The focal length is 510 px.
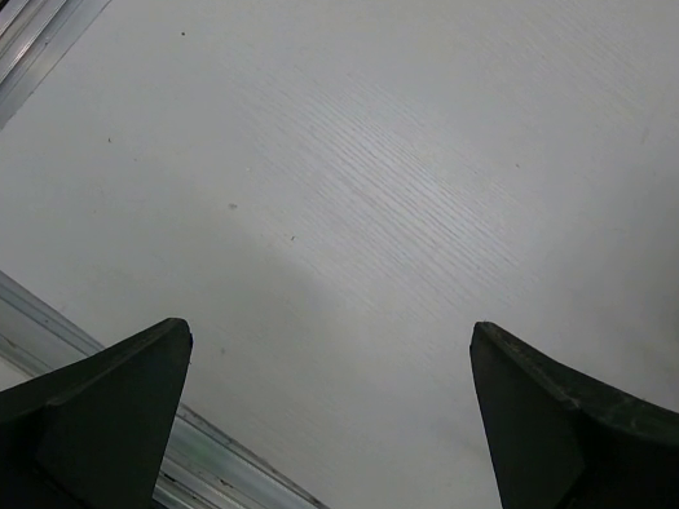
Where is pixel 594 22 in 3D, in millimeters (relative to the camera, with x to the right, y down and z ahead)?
(201, -183, 401)

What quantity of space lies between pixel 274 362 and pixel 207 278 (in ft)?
0.255

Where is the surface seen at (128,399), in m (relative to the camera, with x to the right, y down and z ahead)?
(-0.046, 0.032, 0.109)

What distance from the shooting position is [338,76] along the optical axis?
1.243 feet

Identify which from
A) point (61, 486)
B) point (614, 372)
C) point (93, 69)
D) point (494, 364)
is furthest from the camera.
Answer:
point (614, 372)

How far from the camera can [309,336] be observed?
0.372 metres

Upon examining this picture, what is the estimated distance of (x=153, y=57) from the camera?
1.199ft

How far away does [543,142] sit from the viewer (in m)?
0.395

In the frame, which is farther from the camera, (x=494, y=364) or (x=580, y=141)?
(x=580, y=141)

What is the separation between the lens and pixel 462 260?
0.386 m

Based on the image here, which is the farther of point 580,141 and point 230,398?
point 580,141

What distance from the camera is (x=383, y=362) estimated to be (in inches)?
14.87

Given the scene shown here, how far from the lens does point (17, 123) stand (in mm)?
354

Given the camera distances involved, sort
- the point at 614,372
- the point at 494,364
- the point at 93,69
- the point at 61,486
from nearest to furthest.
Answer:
1. the point at 61,486
2. the point at 494,364
3. the point at 93,69
4. the point at 614,372

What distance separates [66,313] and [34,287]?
2.8 cm

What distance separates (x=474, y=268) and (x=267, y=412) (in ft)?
0.620

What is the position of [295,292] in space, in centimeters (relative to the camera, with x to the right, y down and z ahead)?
(-3.2, 2.8, 37.2)

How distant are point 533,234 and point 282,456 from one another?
10.00 inches

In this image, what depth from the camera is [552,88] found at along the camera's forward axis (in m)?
0.396

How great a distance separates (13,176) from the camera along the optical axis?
0.353 m

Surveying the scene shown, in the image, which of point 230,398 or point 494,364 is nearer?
point 494,364

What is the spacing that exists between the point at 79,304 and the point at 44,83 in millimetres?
156

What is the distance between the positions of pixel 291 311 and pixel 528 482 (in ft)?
0.918
